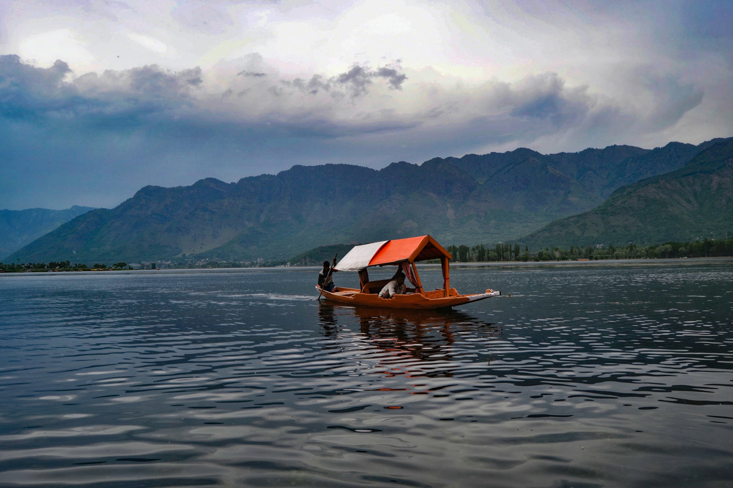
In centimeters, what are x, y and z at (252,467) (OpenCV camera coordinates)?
(-224, 442, 968)

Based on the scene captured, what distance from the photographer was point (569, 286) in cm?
7380

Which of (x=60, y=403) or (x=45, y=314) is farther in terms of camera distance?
(x=45, y=314)

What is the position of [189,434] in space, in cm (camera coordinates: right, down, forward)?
(-420, 455, 1169)

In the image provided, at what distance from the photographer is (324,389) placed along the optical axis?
15.8 m

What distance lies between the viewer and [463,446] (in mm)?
10543

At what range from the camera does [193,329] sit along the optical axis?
33.2 meters

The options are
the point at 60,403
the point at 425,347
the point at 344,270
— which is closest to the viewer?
the point at 60,403

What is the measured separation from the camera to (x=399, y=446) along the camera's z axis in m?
10.6

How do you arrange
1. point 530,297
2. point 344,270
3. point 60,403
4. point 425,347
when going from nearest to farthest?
1. point 60,403
2. point 425,347
3. point 344,270
4. point 530,297

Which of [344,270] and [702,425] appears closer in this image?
[702,425]

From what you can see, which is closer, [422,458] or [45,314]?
[422,458]

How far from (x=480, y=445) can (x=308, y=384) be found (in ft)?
24.1

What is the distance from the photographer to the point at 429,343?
24.9m

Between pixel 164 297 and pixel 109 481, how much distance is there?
214ft

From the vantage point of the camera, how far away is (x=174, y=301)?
201ft

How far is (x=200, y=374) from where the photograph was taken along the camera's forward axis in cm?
1876

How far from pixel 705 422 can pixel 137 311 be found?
156 ft

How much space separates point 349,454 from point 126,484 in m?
4.23

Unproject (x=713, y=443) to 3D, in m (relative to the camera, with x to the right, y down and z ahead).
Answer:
(7.42, 4.28, 10.49)

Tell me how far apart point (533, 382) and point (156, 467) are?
11.7m

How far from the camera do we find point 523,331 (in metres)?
29.2

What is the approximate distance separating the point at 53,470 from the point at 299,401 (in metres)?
6.24
